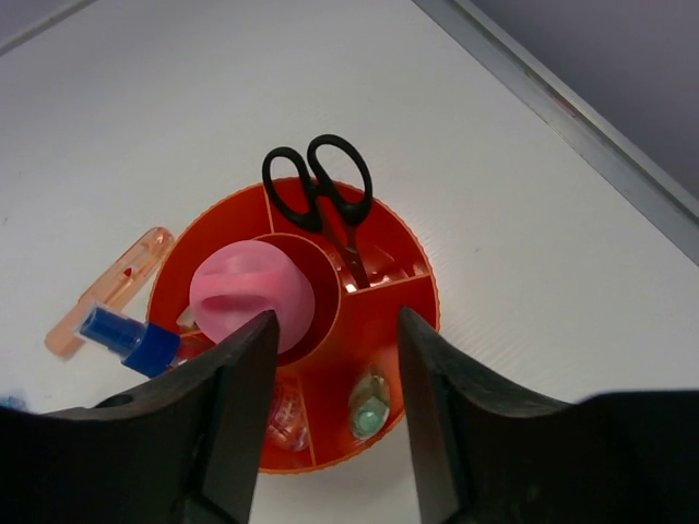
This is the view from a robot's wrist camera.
> Check whether the blue cap at pixel (146, 348) measures more than 40 mm from side to side.
1: No 2: Yes
1
> What size is the blue cap at pixel (146, 348) along its longest edge?
1: 40 mm 2: 27 mm
1
> depth from camera for the scissors at pixel (353, 213)
1: 227 mm 2: 456 mm
1
> Depth reading at the blue cap at pixel (146, 348)?
1: 87 mm 2: 190 mm
2
